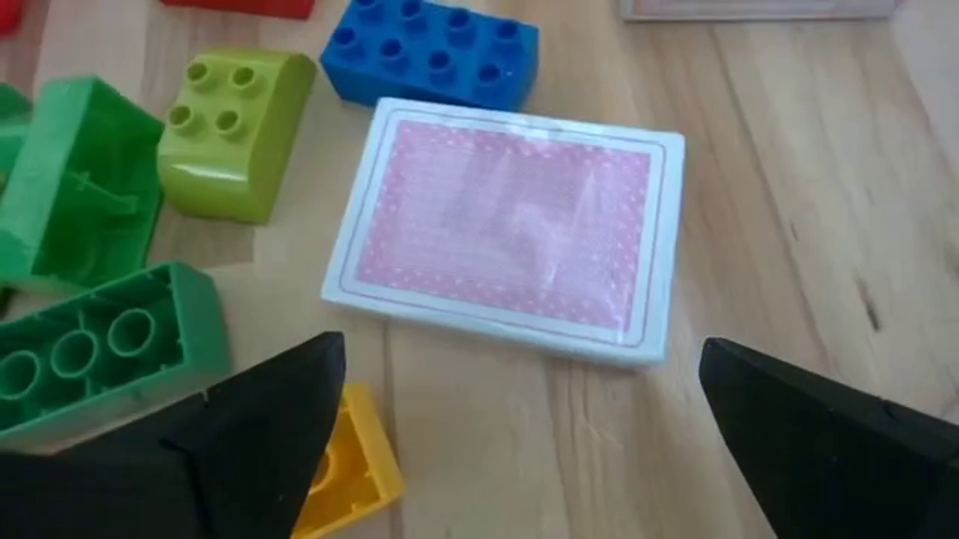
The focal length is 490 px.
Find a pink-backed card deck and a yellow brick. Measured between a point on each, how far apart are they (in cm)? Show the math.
Pink-backed card deck: at (510, 246), depth ~ 13.1 cm
Yellow brick: at (348, 464), depth ~ 11.9 cm
Gap across the image ~ 6.8 cm
Depth gap = 13.1 - 11.9 = 1.2 cm
Total distance = sqrt(gap across the image**2 + depth gap**2) = sqrt(6.8**2 + 1.2**2) = 6.9 cm
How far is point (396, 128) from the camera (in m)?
0.144
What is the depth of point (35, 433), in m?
0.130
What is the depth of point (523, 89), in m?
0.156
